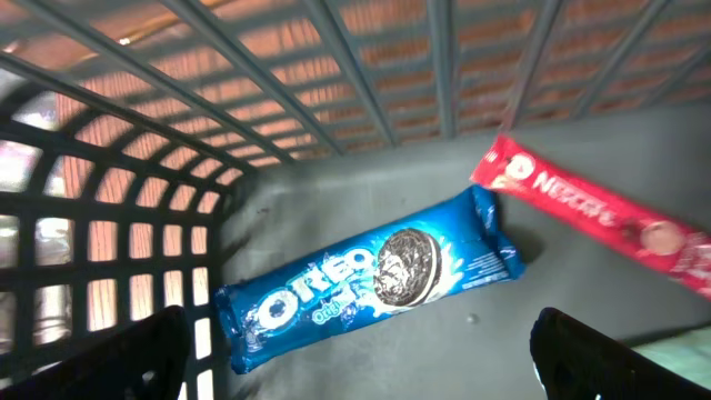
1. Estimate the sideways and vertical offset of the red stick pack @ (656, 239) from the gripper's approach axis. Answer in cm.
It's 16.7 centimetres right and 3.5 centimetres down.
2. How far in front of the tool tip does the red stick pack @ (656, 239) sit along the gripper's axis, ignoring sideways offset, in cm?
Roughly 9.9 centimetres.
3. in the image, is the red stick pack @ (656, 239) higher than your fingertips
Yes.
